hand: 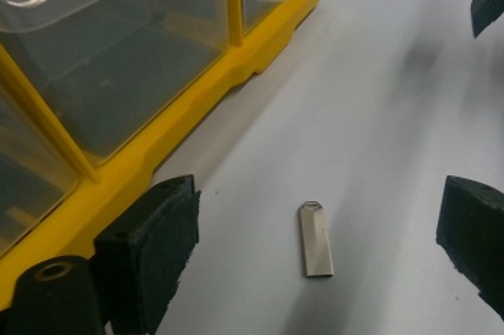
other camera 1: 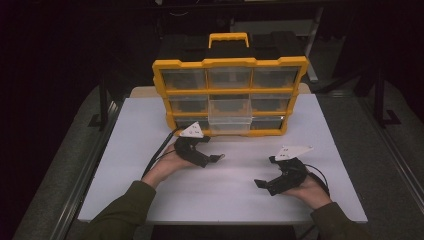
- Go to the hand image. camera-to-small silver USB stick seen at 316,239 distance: 156mm
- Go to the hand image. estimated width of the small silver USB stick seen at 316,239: 12mm
